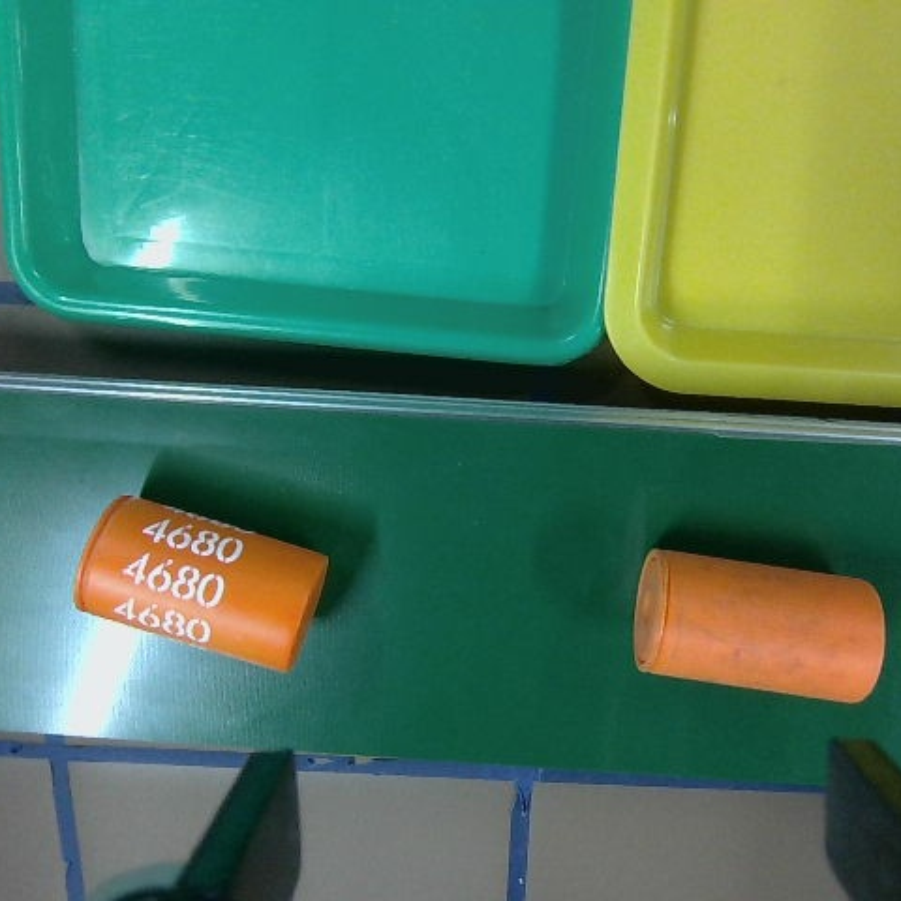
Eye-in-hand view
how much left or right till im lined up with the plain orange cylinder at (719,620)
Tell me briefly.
My estimate is 6.9 cm to the right.
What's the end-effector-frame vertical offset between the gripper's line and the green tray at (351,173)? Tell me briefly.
Offset is 15.0 cm up.
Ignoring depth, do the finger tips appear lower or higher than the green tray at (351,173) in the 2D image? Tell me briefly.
The finger tips are lower in the 2D image.
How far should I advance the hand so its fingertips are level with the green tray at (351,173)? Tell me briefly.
I'd say 22.2 cm.
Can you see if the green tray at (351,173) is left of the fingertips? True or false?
True.
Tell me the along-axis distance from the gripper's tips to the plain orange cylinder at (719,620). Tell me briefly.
I'd say 15.1 cm.
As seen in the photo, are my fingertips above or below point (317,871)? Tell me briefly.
In the photo, the fingertips are above point (317,871).
